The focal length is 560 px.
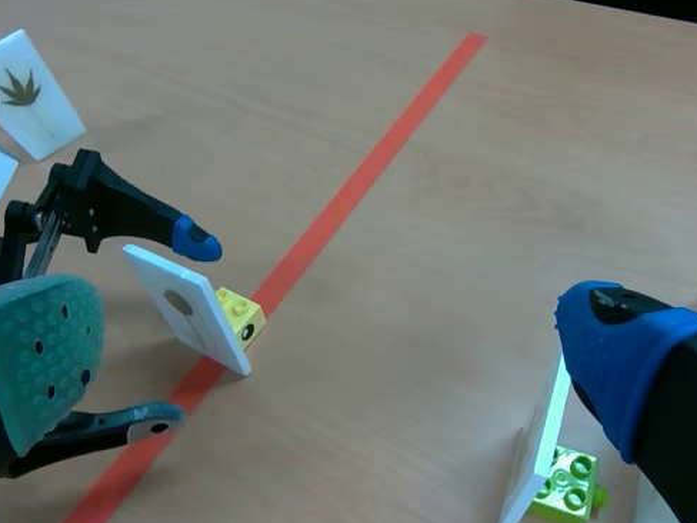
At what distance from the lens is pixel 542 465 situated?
0.20m

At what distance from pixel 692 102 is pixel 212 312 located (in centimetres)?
41.9

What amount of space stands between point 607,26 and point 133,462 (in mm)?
542

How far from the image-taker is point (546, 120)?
1.488 ft

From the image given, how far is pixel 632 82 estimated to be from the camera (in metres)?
0.47

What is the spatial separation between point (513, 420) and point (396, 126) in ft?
0.87

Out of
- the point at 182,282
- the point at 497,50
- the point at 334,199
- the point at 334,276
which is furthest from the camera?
the point at 497,50

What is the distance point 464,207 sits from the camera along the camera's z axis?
405mm

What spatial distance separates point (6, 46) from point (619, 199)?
467 mm

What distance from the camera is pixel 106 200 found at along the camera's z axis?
1.032 feet

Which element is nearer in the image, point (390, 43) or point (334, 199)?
point (334, 199)

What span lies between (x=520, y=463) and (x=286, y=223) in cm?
23.7

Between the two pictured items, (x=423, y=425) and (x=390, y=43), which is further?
(x=390, y=43)

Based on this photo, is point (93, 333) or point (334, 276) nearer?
point (93, 333)

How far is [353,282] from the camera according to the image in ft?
1.24

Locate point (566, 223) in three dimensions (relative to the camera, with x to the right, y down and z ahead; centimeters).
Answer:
(15.3, -2.7, 38.6)

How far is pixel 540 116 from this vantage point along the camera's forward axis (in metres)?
0.46

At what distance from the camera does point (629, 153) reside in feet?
1.38

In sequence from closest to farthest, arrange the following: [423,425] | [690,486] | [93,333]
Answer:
[690,486], [93,333], [423,425]

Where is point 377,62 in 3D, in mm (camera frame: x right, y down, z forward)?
(28, -185, 526)

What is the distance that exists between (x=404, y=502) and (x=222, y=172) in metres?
0.29

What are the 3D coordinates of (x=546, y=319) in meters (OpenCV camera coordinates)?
(0.124, 0.036, 0.343)

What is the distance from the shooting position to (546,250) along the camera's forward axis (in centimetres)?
37.4
